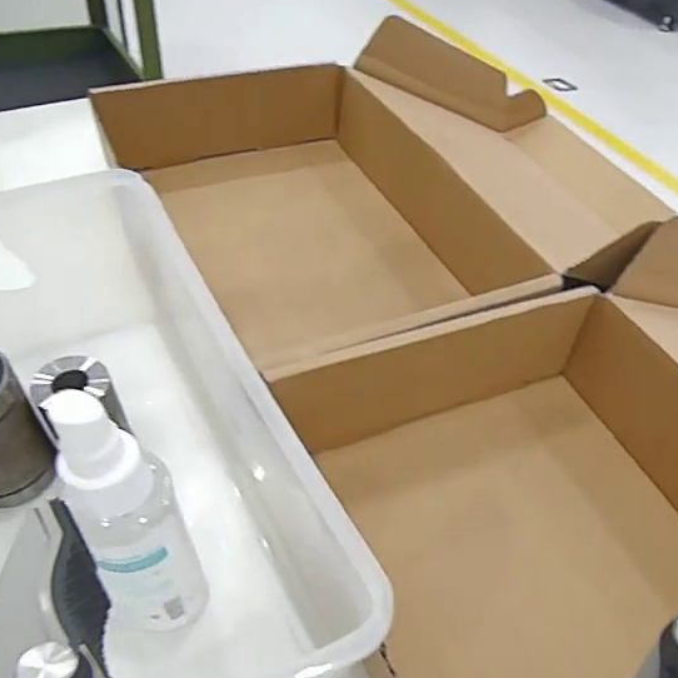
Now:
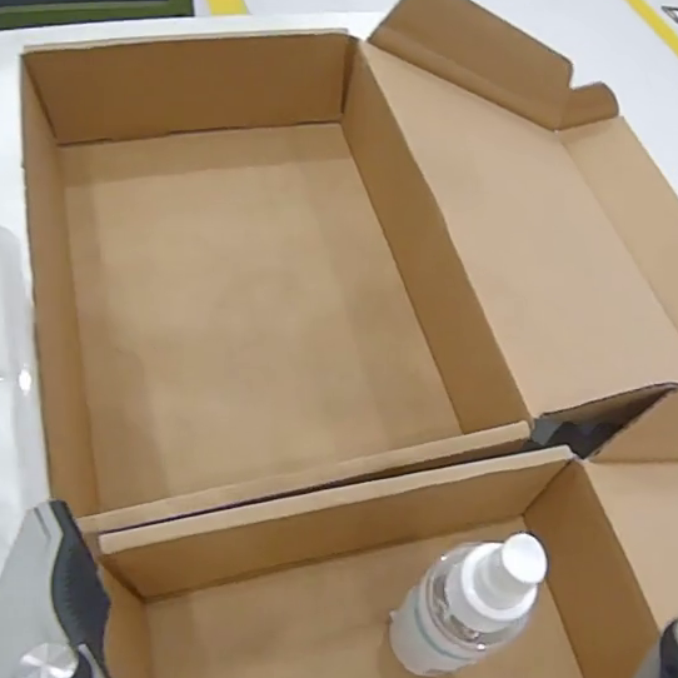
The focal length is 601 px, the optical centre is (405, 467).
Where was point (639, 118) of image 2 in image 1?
hidden
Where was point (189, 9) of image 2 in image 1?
hidden
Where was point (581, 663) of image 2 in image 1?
[640, 466]
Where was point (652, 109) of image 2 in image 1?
hidden
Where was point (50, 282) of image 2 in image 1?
hidden
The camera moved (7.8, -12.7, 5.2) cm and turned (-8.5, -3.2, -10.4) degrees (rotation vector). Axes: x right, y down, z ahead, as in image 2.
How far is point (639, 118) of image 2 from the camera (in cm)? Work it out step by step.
Same point in image 1: hidden, so can't triangulate
Estimated depth ≈ 159.4 cm
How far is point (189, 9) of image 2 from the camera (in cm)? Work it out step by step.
Same point in image 1: hidden, so can't triangulate
Estimated depth ≈ 73.9 cm
